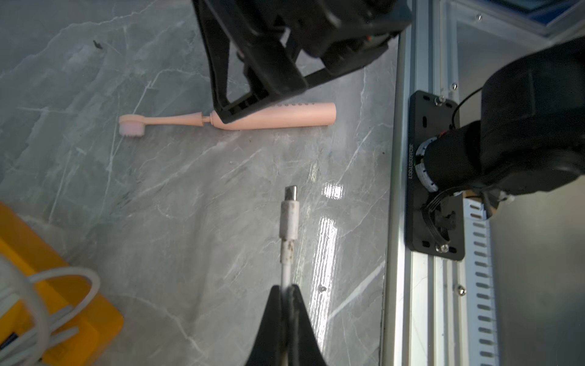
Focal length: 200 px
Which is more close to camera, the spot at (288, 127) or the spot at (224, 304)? The spot at (224, 304).
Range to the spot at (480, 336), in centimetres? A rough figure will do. 23 centimeters.
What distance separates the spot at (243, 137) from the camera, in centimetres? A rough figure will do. 23 centimeters.
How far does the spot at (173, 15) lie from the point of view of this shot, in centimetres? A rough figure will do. 25 centimeters.
